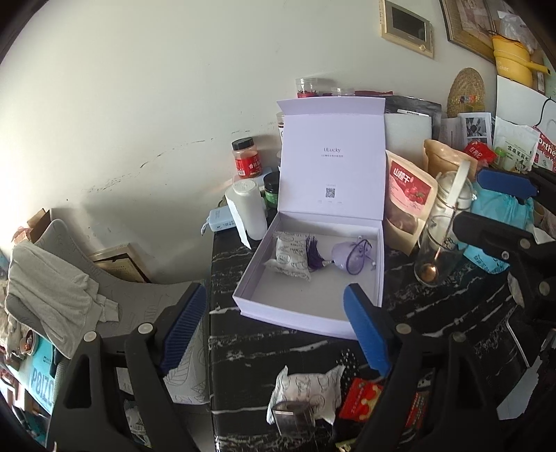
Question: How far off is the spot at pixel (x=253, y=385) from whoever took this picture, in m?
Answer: Approximately 0.250 metres

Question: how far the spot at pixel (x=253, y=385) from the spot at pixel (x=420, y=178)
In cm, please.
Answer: Approximately 42.5 centimetres

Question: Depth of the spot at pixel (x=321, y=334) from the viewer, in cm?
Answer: Approximately 29.8 centimetres

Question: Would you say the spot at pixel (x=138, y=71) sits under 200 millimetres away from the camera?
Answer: No

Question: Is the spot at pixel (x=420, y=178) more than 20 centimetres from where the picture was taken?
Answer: Yes

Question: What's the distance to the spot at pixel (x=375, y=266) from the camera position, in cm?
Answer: Approximately 36.9 centimetres

